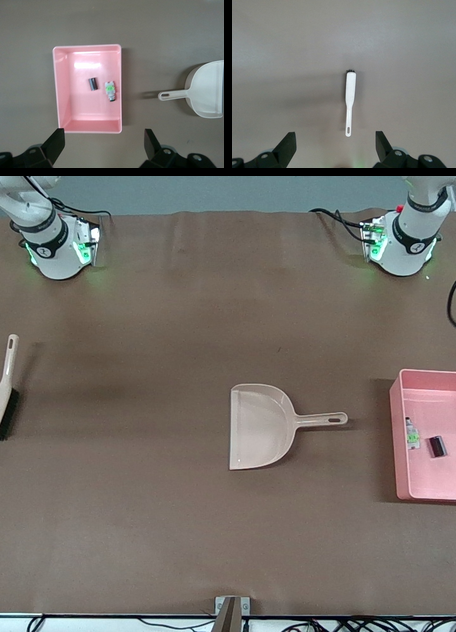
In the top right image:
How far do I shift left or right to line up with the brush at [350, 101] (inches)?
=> right: 1.5 in
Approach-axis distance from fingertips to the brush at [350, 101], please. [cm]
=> 42.2 cm
